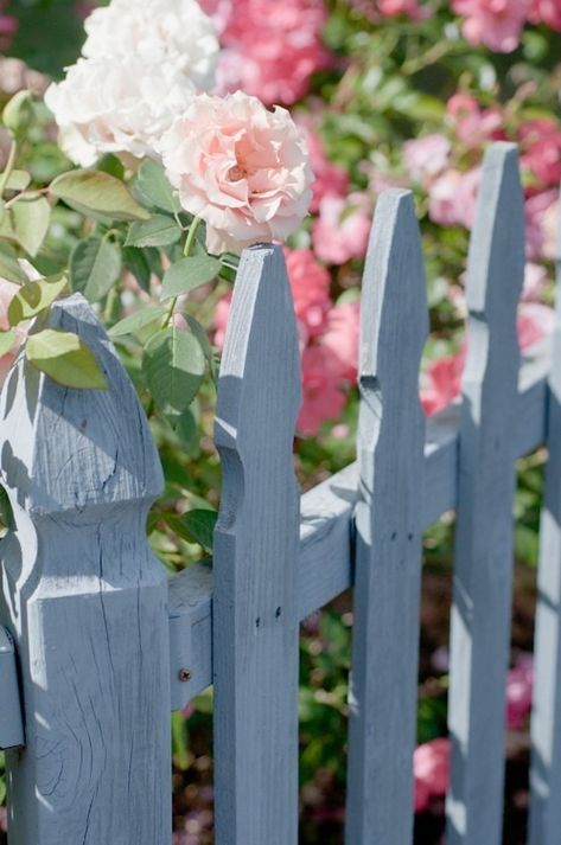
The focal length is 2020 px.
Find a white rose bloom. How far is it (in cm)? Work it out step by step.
Position in the image: (116, 107)
Edge pixels: (56, 121), (193, 87)
Apparent size = sqrt((193 - 56)**2 + (121 - 87)**2) = 141 px
True size ~ 10.8 cm
Depth = focal length * true size / apparent size = 2020 * 10.8 / 141 = 154.7 cm
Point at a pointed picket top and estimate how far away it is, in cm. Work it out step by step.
Position in the image: (495, 256)
Edge pixels: (480, 379), (504, 142)
Apparent size = sqrt((504 - 480)**2 + (379 - 142)**2) = 238 px
True size ~ 21.0 cm
Depth = focal length * true size / apparent size = 2020 * 21.0 / 238 = 178.2 cm
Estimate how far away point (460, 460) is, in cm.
178.0
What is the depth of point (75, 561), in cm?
131.0
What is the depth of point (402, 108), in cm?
237.4
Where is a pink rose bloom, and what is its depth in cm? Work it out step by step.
Position in the image: (238, 170)
Edge pixels: (192, 101), (286, 237)
Apparent size = sqrt((286 - 192)**2 + (237 - 101)**2) = 165 px
True size ~ 11.7 cm
Depth = focal length * true size / apparent size = 2020 * 11.7 / 165 = 143.2 cm
